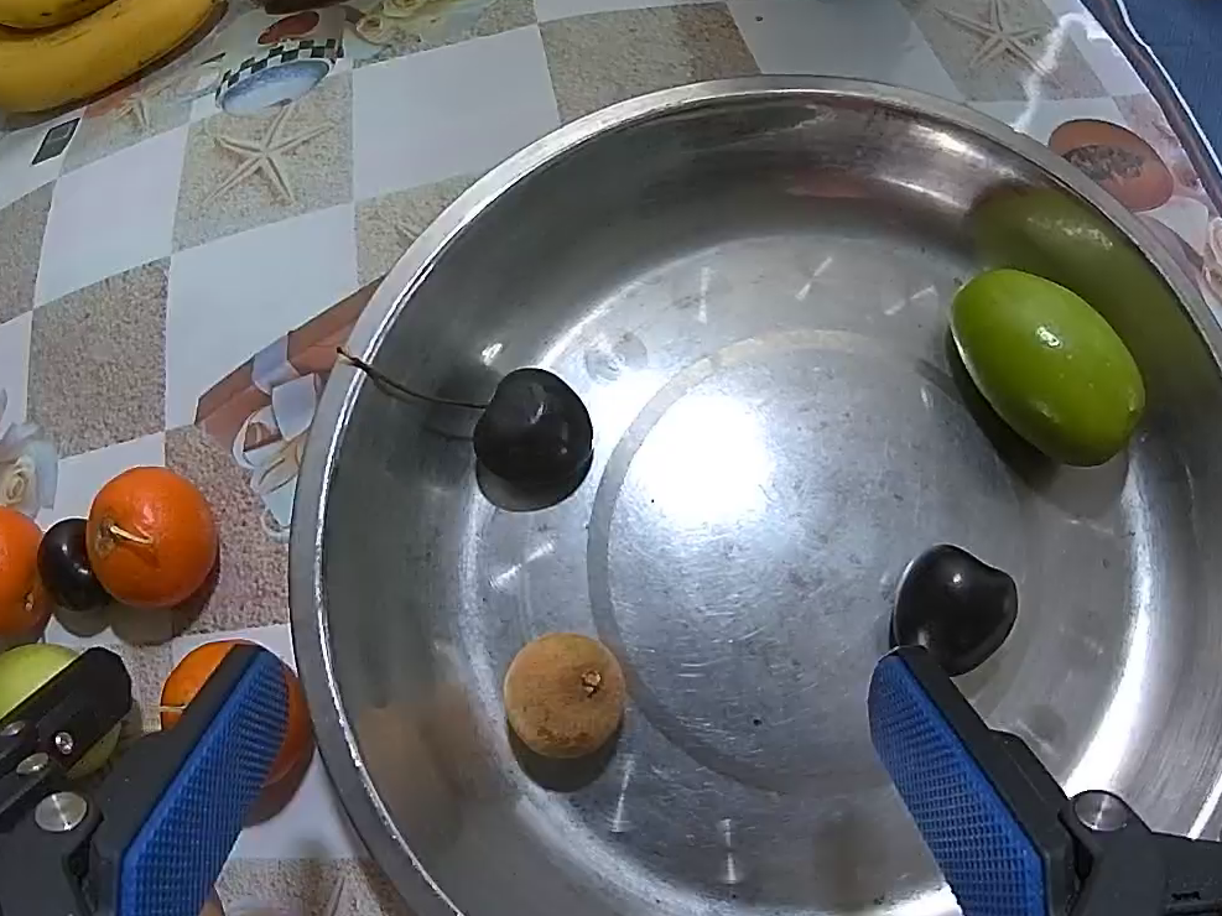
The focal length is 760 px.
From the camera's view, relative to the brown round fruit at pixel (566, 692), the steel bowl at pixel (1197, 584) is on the right.
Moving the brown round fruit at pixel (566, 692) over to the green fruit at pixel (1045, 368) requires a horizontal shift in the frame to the right.
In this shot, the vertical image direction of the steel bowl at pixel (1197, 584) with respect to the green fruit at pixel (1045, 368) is down.
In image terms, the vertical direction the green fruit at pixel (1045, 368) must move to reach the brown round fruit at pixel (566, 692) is down.
